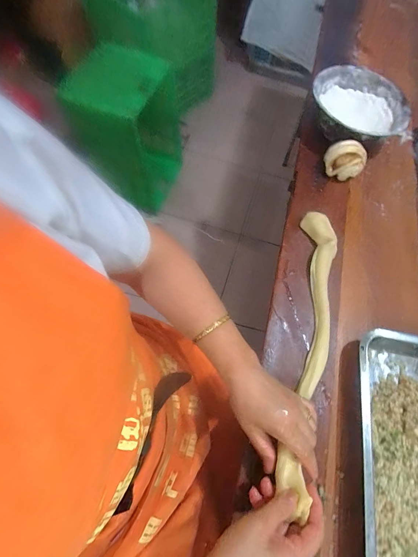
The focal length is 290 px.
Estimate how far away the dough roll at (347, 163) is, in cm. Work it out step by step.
Opposite edges: (323, 160), (367, 160)
Real size ≈ 9.8 cm
Size in the image = 367 − 323 = 44 px
Distance from the camera = focal length × real size ÷ size in the image = 290 × 9.8 ÷ 44 = 64.6 cm
